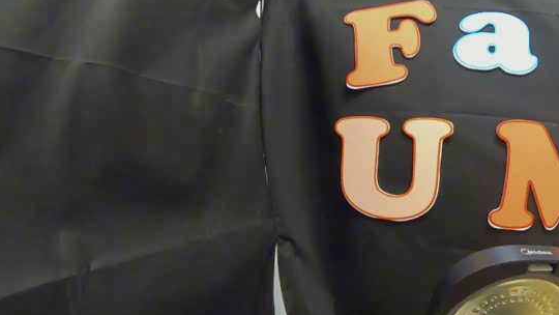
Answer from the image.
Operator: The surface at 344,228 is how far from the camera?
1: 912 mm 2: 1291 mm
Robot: 1
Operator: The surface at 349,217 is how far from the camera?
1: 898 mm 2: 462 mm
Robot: 1
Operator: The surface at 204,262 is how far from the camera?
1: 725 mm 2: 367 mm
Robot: 1
